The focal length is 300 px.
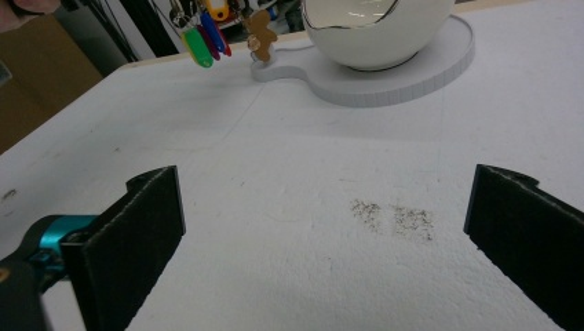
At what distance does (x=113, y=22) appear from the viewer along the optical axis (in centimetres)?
140.5

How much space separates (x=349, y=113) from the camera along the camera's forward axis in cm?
27.5

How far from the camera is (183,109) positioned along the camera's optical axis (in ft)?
1.31

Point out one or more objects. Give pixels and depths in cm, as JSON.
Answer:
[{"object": "brown figure-shaped charm", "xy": [258, 36], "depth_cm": 34.9}]

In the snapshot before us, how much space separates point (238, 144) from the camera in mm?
298

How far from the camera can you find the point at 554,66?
0.23 m

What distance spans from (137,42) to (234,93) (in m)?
1.39

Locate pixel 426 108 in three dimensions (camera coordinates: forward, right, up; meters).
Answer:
(0.248, 0.111, 0.047)

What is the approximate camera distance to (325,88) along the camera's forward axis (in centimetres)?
29.4

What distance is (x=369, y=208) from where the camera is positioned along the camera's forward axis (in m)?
0.20

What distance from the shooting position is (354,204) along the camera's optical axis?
20.2 cm

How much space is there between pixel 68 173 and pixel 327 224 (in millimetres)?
357

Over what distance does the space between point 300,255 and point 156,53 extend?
1.43 metres

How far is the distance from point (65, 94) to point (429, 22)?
2.04 meters

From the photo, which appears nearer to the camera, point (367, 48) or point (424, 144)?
point (424, 144)

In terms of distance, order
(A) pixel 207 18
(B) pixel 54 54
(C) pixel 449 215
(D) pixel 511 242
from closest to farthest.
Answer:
(D) pixel 511 242 → (C) pixel 449 215 → (A) pixel 207 18 → (B) pixel 54 54

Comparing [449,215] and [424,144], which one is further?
[424,144]

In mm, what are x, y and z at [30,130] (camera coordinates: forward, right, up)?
(1596, -1401, 186)
